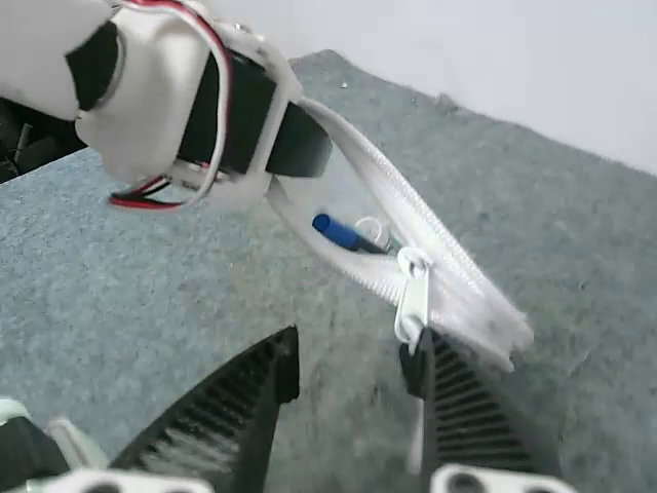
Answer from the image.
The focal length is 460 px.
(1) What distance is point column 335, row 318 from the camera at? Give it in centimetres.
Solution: 33.1
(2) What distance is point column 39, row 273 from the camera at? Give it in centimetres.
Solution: 39.0
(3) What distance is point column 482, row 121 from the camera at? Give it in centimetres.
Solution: 48.7
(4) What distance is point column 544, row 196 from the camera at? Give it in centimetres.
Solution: 39.6
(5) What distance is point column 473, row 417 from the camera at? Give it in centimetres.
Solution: 9.4
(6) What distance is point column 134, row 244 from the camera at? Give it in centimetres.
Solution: 40.1
